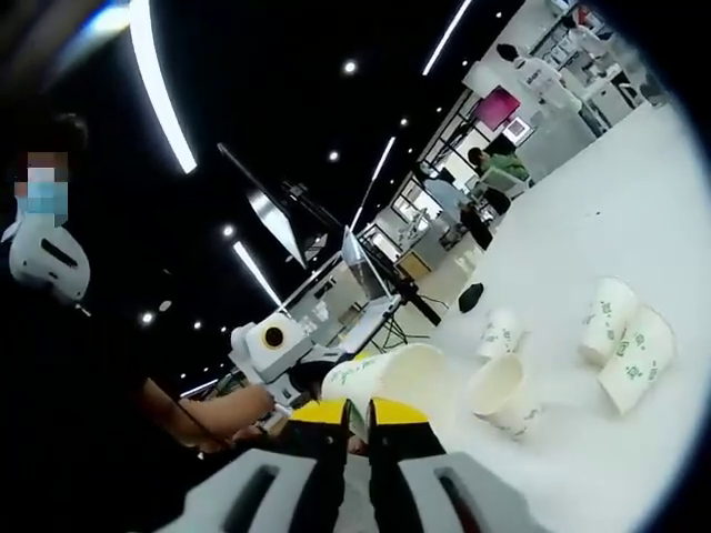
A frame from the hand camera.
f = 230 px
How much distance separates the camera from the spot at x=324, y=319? It's 552.4 centimeters away.
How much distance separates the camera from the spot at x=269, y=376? It's 24.7 centimeters away.
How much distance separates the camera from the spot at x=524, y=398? It's 16.0 centimeters away.
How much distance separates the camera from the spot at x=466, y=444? It's 24.3 centimeters away.
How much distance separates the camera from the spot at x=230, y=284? It's 393.2 centimeters away.
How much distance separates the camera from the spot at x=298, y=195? It's 79.7 centimeters away.
